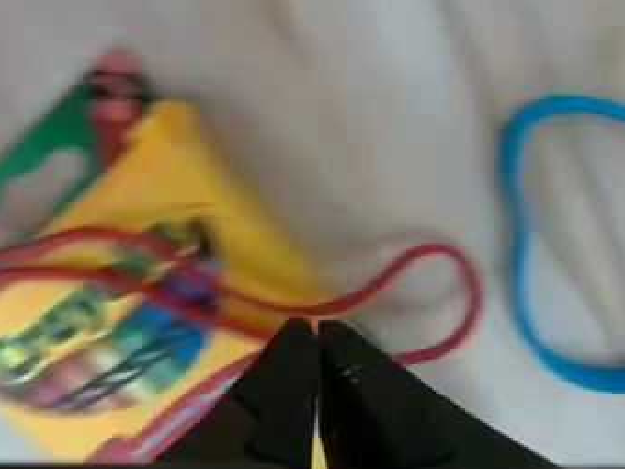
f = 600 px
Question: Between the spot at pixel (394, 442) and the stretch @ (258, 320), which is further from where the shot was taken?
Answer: the stretch @ (258, 320)

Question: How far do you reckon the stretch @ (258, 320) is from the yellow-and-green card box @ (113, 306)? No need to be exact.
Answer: roughly 28 mm

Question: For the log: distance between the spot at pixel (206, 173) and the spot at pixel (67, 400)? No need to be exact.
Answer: roughly 57 mm

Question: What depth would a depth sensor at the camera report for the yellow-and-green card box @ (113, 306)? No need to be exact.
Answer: roughly 112 mm

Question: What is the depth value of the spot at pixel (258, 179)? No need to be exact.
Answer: roughly 115 mm

